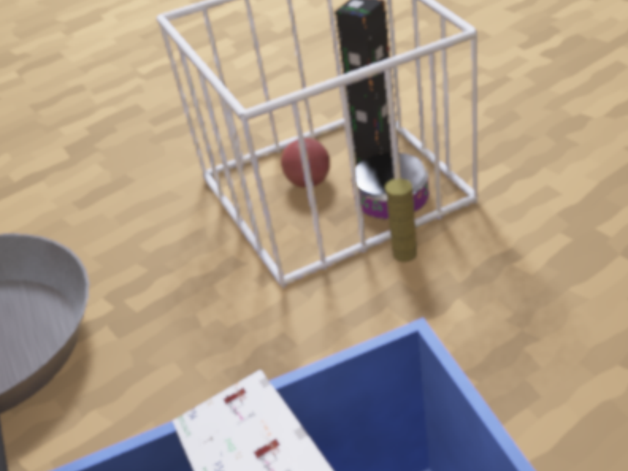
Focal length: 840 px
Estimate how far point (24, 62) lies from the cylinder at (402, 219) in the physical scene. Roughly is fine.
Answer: 73 centimeters
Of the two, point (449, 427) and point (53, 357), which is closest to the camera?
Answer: Point (449, 427)
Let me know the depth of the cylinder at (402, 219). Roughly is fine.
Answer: 82 centimeters
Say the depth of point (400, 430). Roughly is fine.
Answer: 62 centimeters
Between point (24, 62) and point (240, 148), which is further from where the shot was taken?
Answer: Point (24, 62)
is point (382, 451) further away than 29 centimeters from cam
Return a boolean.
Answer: True
